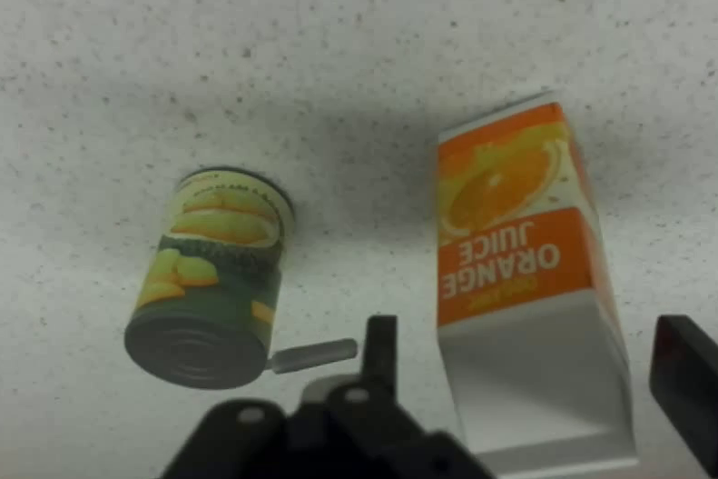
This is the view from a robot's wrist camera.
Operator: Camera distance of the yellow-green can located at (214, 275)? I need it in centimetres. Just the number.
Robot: 19.7
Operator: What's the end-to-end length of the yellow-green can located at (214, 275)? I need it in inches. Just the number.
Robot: 2.9
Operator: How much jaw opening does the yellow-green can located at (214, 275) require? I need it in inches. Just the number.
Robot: 1.5
